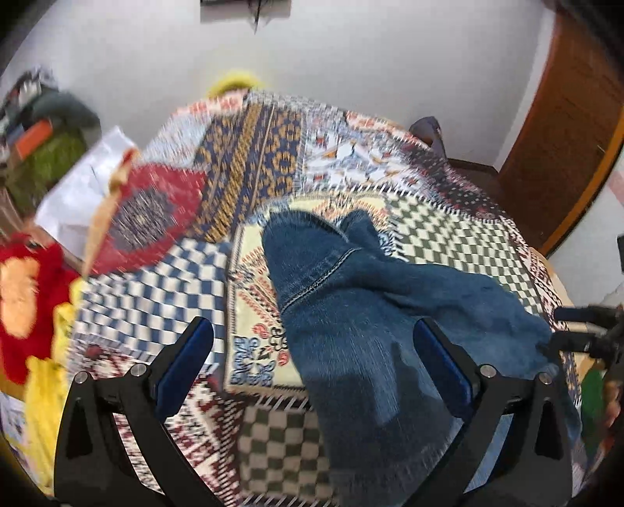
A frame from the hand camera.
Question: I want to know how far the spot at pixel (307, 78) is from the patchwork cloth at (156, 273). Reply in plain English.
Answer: The straight-line distance between the spot at pixel (307, 78) and the patchwork cloth at (156, 273) is 48.9 inches.

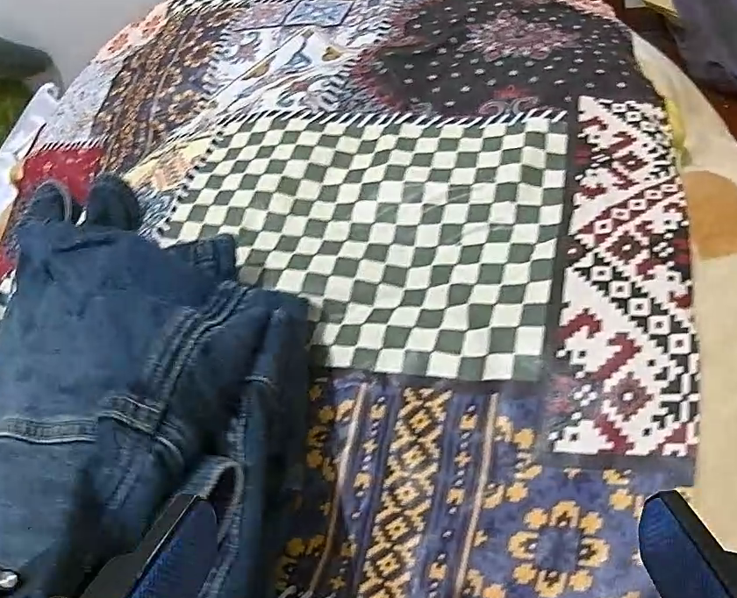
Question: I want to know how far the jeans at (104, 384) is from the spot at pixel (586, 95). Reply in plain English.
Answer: The straight-line distance between the jeans at (104, 384) and the spot at pixel (586, 95) is 14.0 inches.

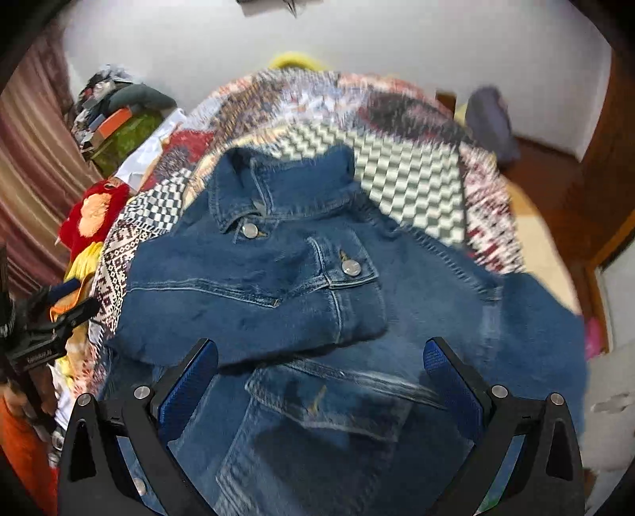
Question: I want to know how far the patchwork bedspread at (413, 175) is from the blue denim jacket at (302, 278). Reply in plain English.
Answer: The straight-line distance between the patchwork bedspread at (413, 175) and the blue denim jacket at (302, 278) is 8.1 inches.

